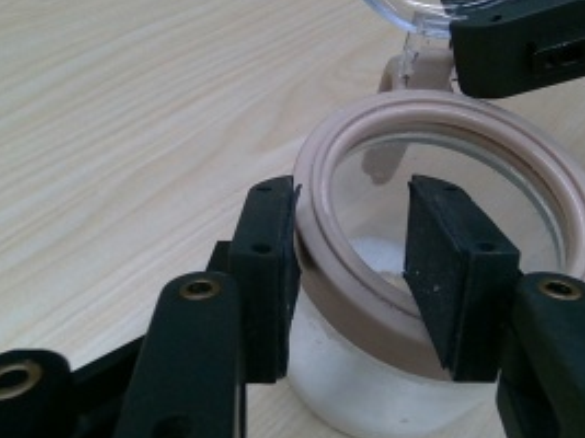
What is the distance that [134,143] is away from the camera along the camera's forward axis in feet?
0.795

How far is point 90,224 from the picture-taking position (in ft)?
0.698

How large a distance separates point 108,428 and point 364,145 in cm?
8.9

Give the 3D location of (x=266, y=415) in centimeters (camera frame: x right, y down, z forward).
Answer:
(-0.9, 7.0, 17.0)

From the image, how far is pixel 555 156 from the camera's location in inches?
4.48

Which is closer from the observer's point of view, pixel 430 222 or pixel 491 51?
pixel 430 222

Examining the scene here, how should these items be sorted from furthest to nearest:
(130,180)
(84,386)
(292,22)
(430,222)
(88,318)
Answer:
(292,22) > (130,180) > (88,318) > (430,222) > (84,386)

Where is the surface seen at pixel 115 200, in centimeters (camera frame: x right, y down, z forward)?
(-8.0, -0.9, 22.1)

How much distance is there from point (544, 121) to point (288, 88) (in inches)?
5.99

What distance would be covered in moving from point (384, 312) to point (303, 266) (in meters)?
0.019

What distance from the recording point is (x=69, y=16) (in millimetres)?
301

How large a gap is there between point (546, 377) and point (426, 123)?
8.3 cm

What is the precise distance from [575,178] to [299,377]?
0.105 meters

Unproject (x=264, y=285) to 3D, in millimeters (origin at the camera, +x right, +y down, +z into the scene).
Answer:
(-5, 11, 78)

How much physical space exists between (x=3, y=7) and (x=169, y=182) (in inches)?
7.11

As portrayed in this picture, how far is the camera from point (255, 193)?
0.335 ft

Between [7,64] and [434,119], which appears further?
[7,64]

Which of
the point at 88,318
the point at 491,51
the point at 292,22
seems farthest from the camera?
the point at 292,22

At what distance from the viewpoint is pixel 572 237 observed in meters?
0.104

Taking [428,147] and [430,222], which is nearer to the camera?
[430,222]

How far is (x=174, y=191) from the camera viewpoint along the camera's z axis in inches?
8.90

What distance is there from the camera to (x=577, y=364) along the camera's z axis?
55 millimetres

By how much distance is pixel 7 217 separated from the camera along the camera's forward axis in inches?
8.37
